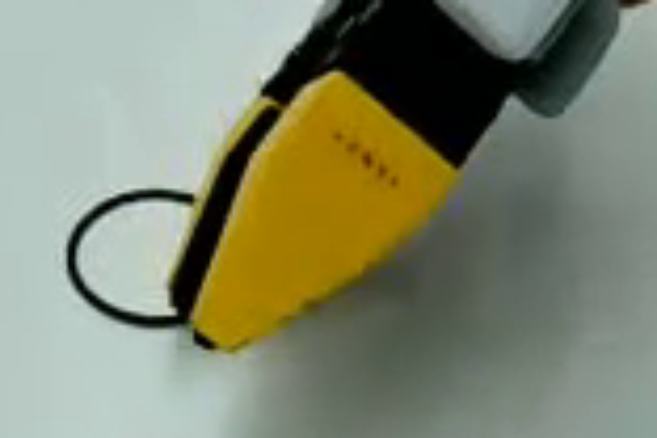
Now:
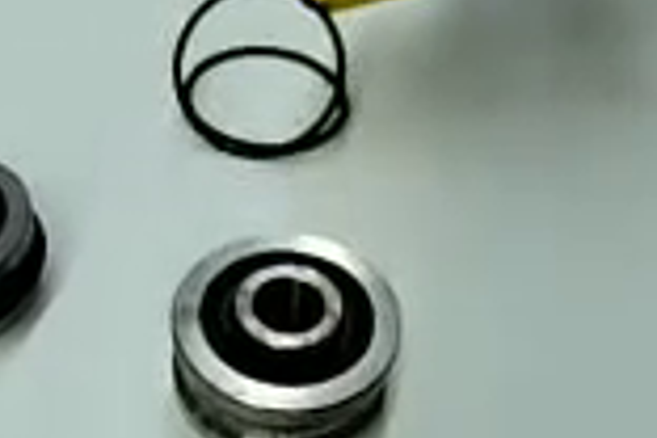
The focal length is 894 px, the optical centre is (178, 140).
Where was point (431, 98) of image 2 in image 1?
hidden
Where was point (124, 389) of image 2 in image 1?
out of view
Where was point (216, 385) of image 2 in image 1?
out of view
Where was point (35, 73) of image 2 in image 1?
out of view
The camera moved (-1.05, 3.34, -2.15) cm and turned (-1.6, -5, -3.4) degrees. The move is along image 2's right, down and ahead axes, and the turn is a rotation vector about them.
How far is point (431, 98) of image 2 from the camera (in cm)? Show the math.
In image 1: hidden, so can't triangulate
Estimated depth ≈ 23.5 cm
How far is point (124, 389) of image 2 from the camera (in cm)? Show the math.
In image 1: out of view, so can't triangulate
Estimated depth ≈ 16.6 cm
